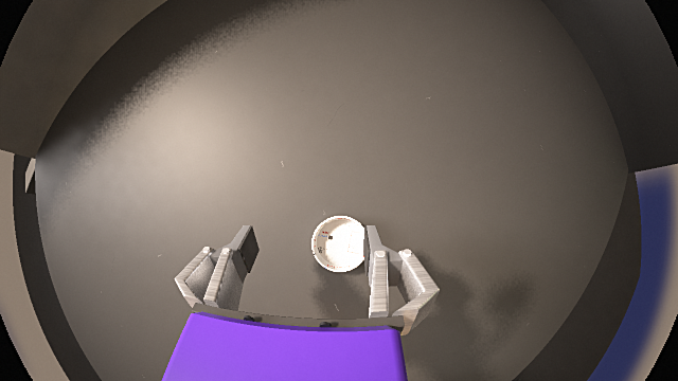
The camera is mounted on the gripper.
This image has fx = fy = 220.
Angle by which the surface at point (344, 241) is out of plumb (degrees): 90°
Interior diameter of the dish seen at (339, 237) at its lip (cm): 4.8 cm
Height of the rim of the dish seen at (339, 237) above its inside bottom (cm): 1.3 cm
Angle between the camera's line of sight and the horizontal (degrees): 84°
